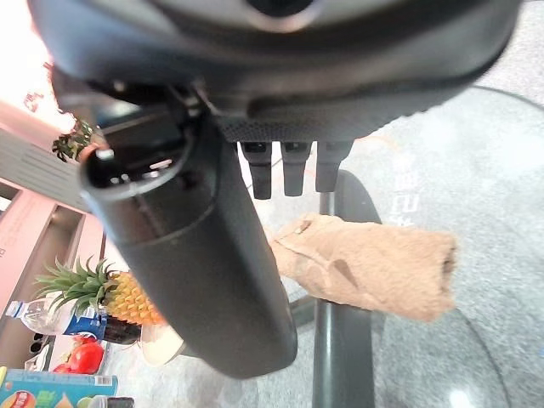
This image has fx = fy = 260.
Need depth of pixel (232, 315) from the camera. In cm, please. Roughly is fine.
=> It's about 8 centimetres away.
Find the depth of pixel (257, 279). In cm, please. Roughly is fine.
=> It's about 8 centimetres away.
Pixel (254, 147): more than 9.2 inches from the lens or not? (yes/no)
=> No.
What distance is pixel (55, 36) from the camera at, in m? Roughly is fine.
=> Depth: 0.04 metres.
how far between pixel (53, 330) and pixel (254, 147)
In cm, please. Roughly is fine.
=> 48 centimetres or so.
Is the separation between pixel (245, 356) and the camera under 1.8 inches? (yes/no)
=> No.
